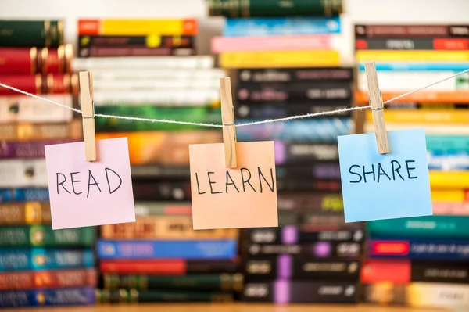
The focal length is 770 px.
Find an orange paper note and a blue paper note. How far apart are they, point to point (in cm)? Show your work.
Orange paper note: pixel (234, 186), depth ~ 69.3 cm
Blue paper note: pixel (384, 177), depth ~ 68.5 cm
Offset across the image ~ 13.5 cm
Depth offset = 69.3 - 68.5 = 0.8 cm
Straight-line distance = sqrt(offset across the image**2 + depth offset**2) = sqrt(13.5**2 + 0.8**2) = 13.5 cm
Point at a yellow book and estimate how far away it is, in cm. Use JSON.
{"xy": [279, 59], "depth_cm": 108.0}
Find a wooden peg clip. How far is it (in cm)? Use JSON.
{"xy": [377, 109], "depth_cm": 67.9}
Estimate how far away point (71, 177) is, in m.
0.693
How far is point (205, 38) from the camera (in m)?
1.199
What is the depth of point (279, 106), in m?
1.079
